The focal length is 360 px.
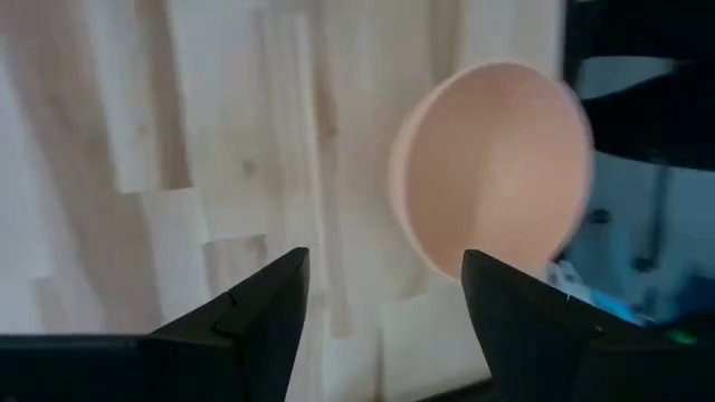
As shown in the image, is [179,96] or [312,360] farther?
[312,360]

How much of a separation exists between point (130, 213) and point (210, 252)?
0.06m

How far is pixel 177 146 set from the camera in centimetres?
24.0

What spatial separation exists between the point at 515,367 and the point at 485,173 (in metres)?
0.27

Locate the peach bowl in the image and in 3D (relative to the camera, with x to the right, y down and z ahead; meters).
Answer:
(492, 168), at (0.119, -0.032, 0.324)

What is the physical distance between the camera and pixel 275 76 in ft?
0.83

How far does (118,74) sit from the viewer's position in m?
0.22

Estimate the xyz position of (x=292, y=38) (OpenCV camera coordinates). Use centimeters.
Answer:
(-4.8, -11.7, 25.3)

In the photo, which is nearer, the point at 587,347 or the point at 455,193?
the point at 587,347

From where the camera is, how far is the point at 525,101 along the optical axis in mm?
264

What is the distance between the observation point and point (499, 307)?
0.277 feet

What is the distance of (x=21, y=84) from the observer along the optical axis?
0.684 feet

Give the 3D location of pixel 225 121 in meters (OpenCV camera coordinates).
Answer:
(-0.093, -0.057, 0.248)

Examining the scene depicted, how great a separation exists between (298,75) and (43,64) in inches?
5.94

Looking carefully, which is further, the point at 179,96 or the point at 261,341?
the point at 179,96

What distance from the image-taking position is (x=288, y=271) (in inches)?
3.39

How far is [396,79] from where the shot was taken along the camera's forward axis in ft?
0.93

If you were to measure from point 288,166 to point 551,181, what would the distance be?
7.81 inches
